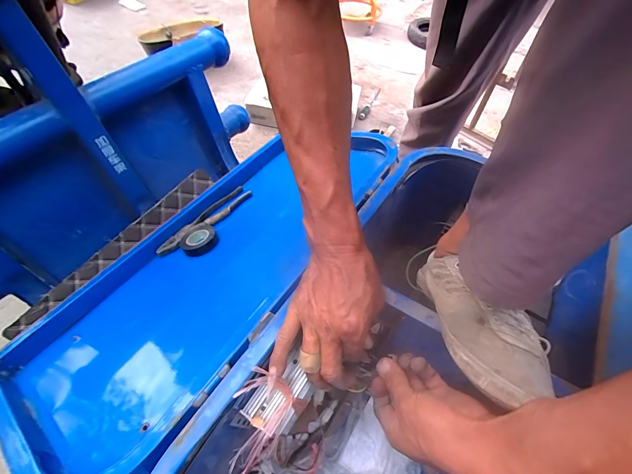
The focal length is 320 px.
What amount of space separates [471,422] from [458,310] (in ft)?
0.341

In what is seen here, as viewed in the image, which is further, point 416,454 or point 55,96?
point 55,96

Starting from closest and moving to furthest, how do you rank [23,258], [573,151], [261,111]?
[573,151], [23,258], [261,111]

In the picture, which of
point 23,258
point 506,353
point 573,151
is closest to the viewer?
point 573,151

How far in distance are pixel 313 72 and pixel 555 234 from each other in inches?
9.18

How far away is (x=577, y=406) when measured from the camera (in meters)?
0.205

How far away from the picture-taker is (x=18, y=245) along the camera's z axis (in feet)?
1.662

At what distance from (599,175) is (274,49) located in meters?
0.260

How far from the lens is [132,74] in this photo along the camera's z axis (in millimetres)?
555

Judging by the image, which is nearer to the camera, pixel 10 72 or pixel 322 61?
pixel 322 61

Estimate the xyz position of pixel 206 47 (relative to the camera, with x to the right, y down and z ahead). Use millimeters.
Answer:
(-218, -376, 644)

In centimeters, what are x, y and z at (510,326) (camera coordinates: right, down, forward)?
(19.5, 9.0, 30.8)

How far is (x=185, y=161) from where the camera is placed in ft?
2.240

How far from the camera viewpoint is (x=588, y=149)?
0.181m

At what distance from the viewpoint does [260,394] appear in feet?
1.099

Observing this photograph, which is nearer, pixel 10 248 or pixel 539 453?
pixel 539 453

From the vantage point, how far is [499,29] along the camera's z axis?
18.99 inches

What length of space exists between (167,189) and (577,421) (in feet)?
2.286

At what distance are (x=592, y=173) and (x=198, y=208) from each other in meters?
0.544

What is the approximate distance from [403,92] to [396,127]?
0.324m

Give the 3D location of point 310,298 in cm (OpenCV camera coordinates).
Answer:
(-0.6, 6.5, 33.0)

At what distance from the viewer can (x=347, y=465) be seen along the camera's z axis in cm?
47.9

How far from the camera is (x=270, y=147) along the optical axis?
686mm
